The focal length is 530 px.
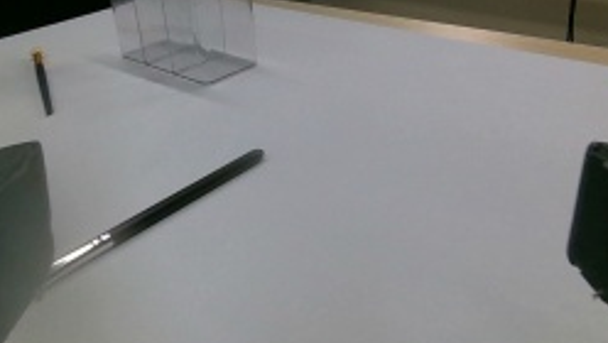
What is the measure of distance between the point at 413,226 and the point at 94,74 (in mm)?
318

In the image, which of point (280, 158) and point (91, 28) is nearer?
point (280, 158)

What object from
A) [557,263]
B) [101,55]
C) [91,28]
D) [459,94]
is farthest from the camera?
[91,28]

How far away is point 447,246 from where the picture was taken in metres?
0.24

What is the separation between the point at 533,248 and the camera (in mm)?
235

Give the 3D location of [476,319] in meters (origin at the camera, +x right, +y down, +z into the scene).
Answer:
(0.062, 0.053, 0.204)

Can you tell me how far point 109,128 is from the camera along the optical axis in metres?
0.35

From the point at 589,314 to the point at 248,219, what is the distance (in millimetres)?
143

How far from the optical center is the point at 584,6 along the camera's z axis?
1.38m

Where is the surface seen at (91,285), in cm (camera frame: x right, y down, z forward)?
(-9.1, 4.9, 22.6)

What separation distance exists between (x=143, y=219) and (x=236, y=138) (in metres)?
0.10

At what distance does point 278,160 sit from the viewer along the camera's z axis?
12.10 inches

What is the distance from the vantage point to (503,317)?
20.4cm

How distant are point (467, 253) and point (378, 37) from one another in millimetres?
296

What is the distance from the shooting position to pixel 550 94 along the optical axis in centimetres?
36.3

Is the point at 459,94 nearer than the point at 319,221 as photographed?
No

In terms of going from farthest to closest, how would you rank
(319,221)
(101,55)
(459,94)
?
(101,55) → (459,94) → (319,221)

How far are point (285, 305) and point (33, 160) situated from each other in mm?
147

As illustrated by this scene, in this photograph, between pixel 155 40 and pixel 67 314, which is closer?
pixel 67 314

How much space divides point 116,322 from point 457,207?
16.1 centimetres

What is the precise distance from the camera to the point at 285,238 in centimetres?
24.8

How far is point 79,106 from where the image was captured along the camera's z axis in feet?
1.27

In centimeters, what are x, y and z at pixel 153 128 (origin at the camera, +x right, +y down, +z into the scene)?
(-10.1, -2.9, 34.9)
